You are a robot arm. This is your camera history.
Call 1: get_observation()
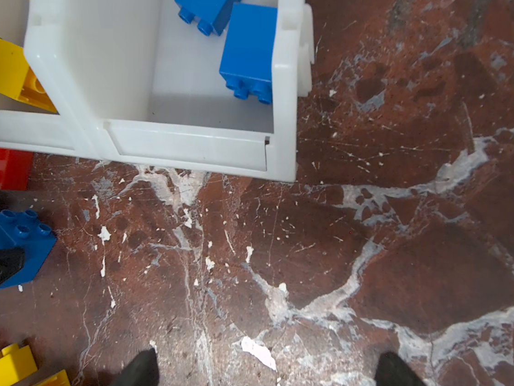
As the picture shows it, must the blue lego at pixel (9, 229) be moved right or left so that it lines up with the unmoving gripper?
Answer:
right
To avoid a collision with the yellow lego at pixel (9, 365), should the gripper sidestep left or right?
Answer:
right
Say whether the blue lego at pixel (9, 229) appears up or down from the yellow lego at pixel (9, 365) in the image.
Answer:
up
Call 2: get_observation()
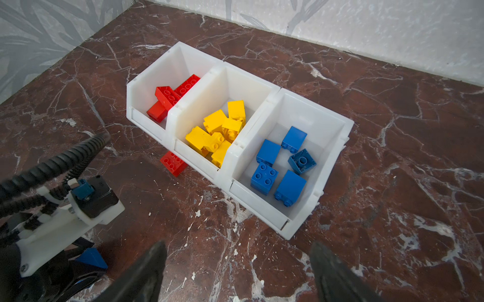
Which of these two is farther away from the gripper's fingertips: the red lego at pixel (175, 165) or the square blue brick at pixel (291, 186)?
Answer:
red lego
